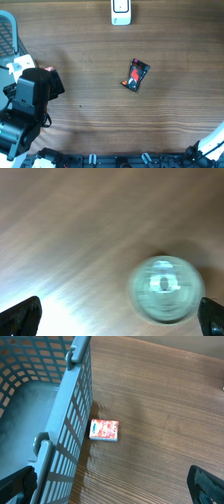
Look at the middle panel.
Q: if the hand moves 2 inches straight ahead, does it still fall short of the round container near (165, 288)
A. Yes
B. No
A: A
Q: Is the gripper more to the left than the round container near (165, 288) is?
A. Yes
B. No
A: A
